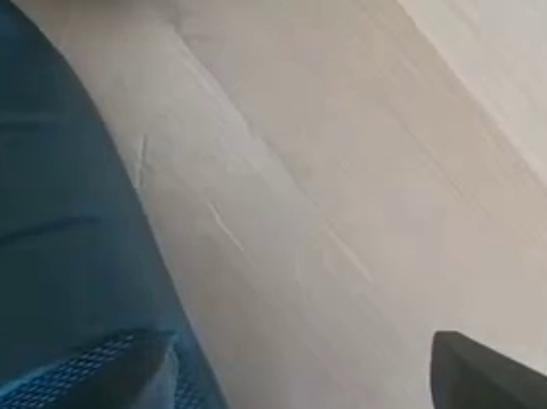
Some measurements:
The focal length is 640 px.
camera to pixel (336, 206) distance pls
In m, please. Number only.

0.160

camera to pixel (477, 165) distance pls
In m, please. Number only.

0.161

camera to pixel (187, 165) distance pls
In m, please. Number only.

0.159

camera to pixel (314, 255) distance pls
In m, please. Number only.

0.159

camera to pixel (397, 337) distance pls
In m, please. Number only.

0.158

camera to pixel (38, 314) distance pls
In m, please. Number only.

0.137

What is the depth value of pixel (85, 132)? In m, please. Number only.

0.157

